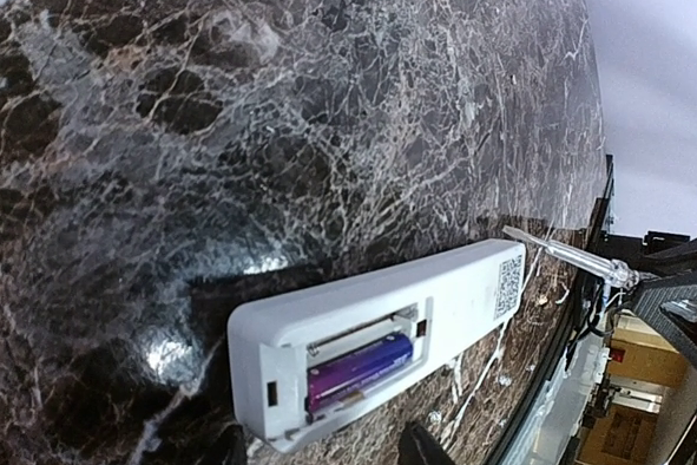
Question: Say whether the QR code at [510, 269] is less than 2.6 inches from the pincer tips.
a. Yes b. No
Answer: b

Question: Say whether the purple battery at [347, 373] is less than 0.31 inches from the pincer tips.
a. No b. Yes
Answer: a

